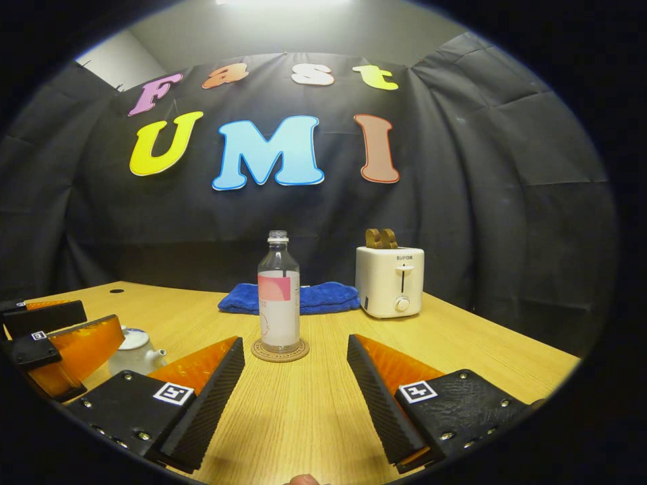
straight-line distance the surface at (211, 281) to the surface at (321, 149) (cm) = 61.3
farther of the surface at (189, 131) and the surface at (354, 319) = surface at (189, 131)
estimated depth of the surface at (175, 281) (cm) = 61.6
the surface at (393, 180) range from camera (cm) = 66.7
